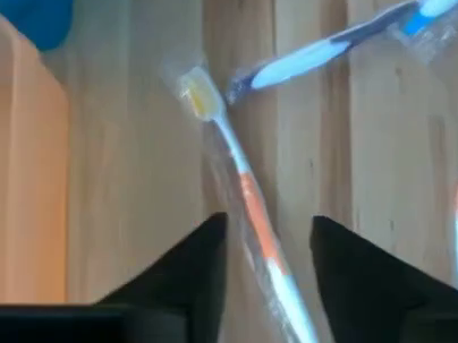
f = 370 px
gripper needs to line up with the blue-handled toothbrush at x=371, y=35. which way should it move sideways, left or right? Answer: Right
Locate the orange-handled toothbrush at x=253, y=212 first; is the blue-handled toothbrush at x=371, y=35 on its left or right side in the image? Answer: Right
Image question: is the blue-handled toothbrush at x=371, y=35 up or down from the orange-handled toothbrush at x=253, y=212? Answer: Up
